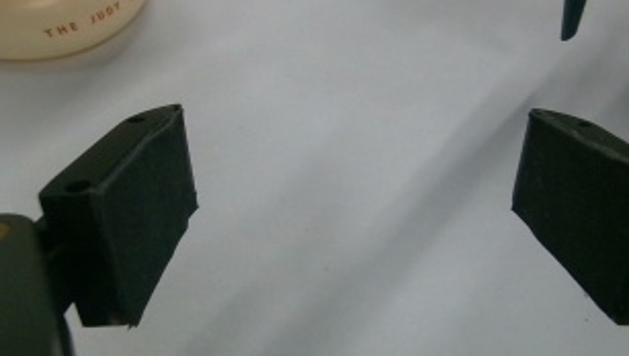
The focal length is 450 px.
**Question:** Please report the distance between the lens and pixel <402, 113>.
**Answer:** Pixel <402, 113> is at a depth of 211 millimeters.

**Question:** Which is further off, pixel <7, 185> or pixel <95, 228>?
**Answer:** Of pixel <7, 185> and pixel <95, 228>, the more distant from the viewpoint is pixel <7, 185>.

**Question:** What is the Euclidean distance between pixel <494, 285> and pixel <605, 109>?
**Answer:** A string stretched from pixel <494, 285> to pixel <605, 109> would measure 134 millimeters.

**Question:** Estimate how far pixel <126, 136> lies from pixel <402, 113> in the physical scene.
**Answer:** A string stretched from pixel <402, 113> to pixel <126, 136> would measure 147 millimeters.

